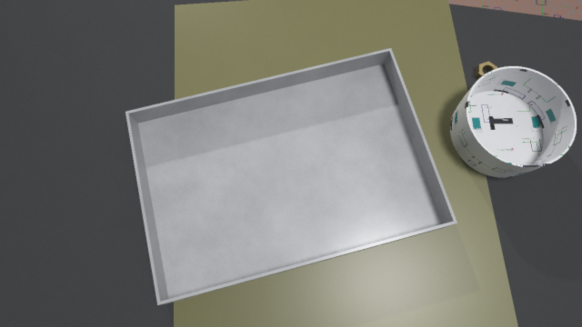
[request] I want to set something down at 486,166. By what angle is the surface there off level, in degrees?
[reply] 86
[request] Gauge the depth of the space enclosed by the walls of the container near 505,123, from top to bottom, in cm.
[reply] 3.7
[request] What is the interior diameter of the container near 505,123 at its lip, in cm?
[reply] 8.2
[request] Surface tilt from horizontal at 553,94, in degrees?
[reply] 89
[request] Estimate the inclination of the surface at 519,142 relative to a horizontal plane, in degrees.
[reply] 0
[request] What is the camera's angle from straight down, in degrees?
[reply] 16
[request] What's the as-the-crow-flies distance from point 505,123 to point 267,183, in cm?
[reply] 21.2
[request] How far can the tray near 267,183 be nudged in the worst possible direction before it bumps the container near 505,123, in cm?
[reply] 3.0
